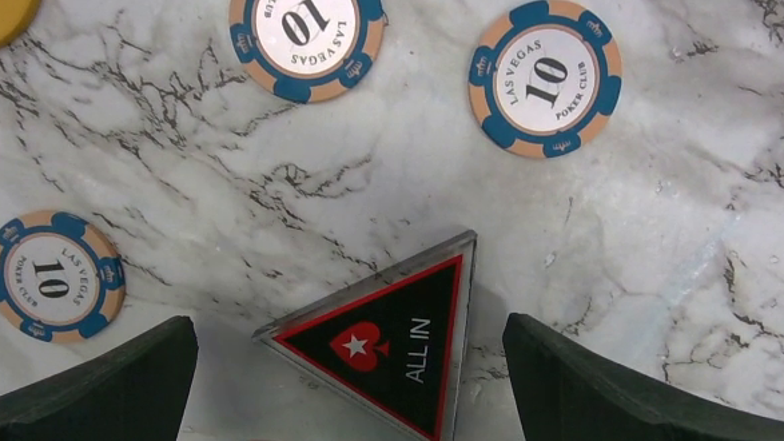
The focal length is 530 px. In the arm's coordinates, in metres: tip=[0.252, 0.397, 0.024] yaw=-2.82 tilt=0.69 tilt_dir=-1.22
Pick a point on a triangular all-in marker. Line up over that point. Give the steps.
Triangular all-in marker: pixel (383, 340)
Going straight down, the gripper lands at: (349, 328)
Error right in the picture ≈ 0.010 m
Error up in the picture ≈ -0.003 m
Picture right, in the arm's axes = (cos(yaw), sin(yaw)) = (cos(-2.82), sin(-2.82)) = (-0.949, -0.316)
Picture up, in the arm's axes = (-sin(yaw), cos(yaw)) = (0.316, -0.949)
Move = error right × picture right + error up × picture up = 0.010 × (-0.949, -0.316) + (-0.003) × (0.316, -0.949) = (-0.010, 0.000) m
Target = tip + move = (0.252, 0.397) + (-0.010, 0.000) = (0.242, 0.397) m
Length of the move = √((-0.010)² + 0.000²) = 0.010 m
Lined up already (within 0.02 m)? 0.010 < 0.02, so yes
